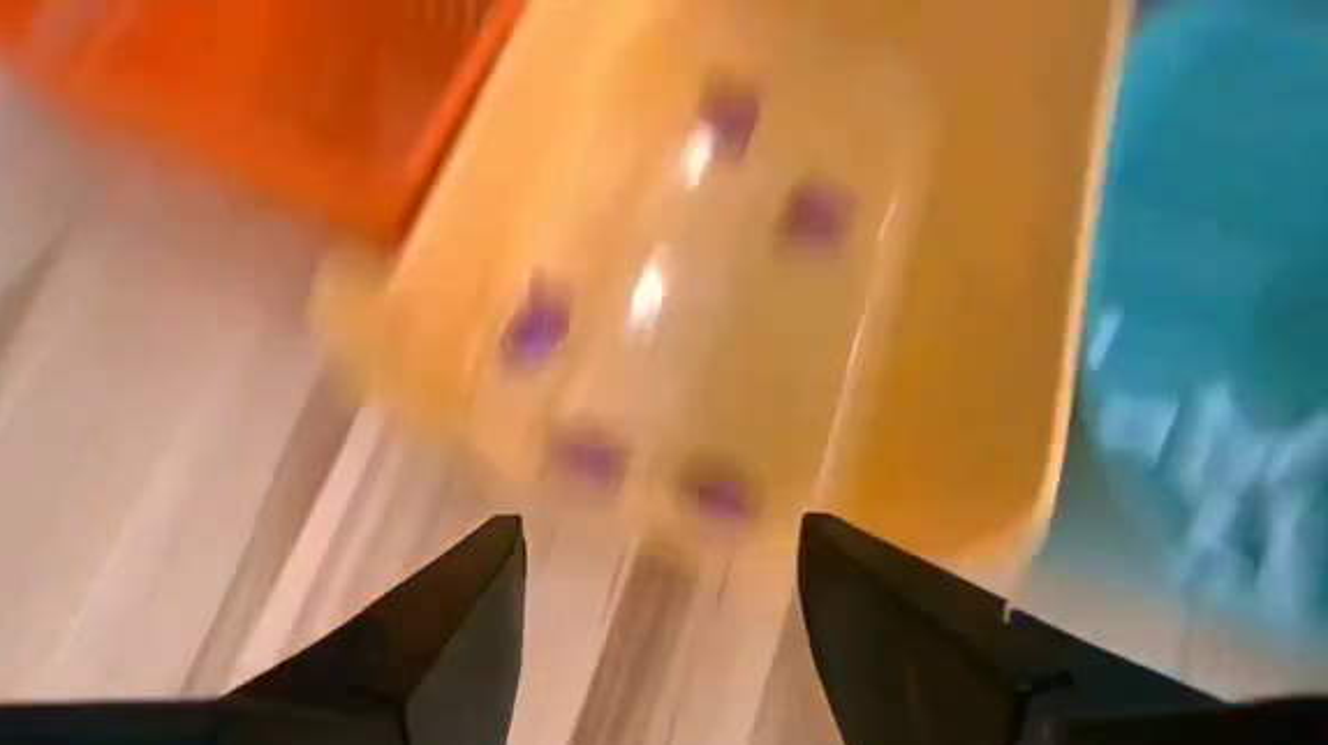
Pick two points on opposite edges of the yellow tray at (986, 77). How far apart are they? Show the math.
Physical size ≈ 14.1 cm
Opposite edges: (434, 197), (1081, 298)
Size in the image = √((1081 − 434)² + (298 − 197)²) = 655 px
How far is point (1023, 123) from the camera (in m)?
0.19
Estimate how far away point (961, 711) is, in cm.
6.6
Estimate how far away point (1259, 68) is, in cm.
18.9
